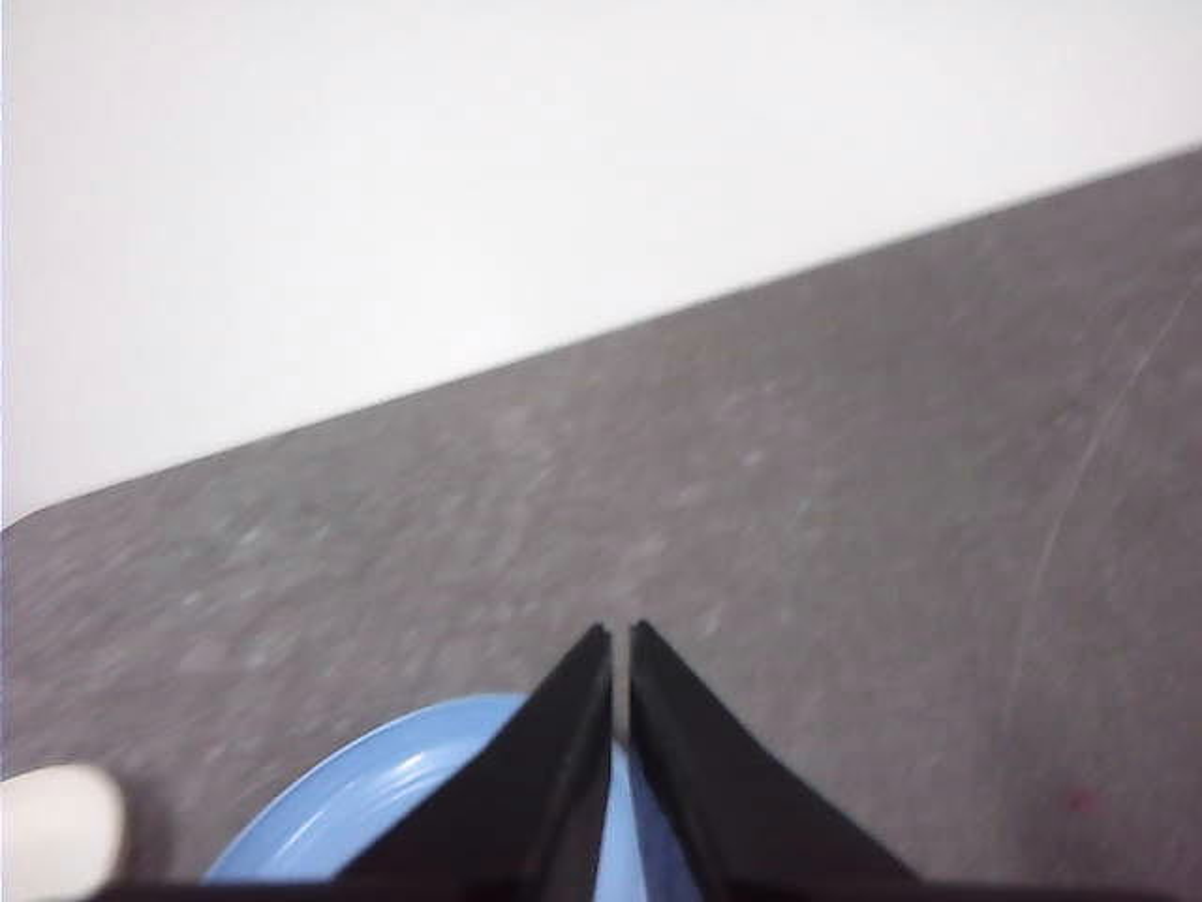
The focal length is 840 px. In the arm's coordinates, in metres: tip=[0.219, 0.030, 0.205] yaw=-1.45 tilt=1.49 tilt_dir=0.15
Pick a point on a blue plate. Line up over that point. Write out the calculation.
Blue plate: at (378, 810)
Spot straight below the gripper: below the picture
Error right in the picture ≈ -0.184 m
Error up in the picture ≈ 0.164 m
Picture right, in the arm's axes = (cos(yaw), sin(yaw)) = (cos(-1.45), sin(-1.45)) = (0.121, -0.993)
Picture up, in the arm's axes = (-sin(yaw), cos(yaw)) = (0.993, 0.121)
Move = error right × picture right + error up × picture up = -0.184 × (0.121, -0.993) + 0.164 × (0.993, 0.121) = (0.141, 0.203) m
New position = tip + move = (0.219, 0.030) + (0.141, 0.203) = (0.360, 0.233) m
Length of the move = √(0.141² + 0.203²) = 0.247 m
Already lined up (within 0.02 m)? 0.247 ≥ 0.02, so no
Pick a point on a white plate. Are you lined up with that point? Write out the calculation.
White plate: at (57, 824)
Spot straight below the gripper: below the picture
Error right in the picture ≈ -0.373 m
Error up in the picture ≈ 0.205 m
Picture right, in the arm's axes = (cos(yaw), sin(yaw)) = (cos(-1.45), sin(-1.45)) = (0.121, -0.993)
Picture up, in the arm's axes = (-sin(yaw), cos(yaw)) = (0.993, 0.121)
Move = error right × picture right + error up × picture up = -0.373 × (0.121, -0.993) + 0.205 × (0.993, 0.121) = (0.158, 0.395) m
New position = tip + move = (0.219, 0.030) + (0.158, 0.395) = (0.377, 0.425) m
Length of the move = √(0.158² + 0.395²) = 0.425 m
Lined up (within 0.02 m)? 0.425 ≥ 0.02, so no
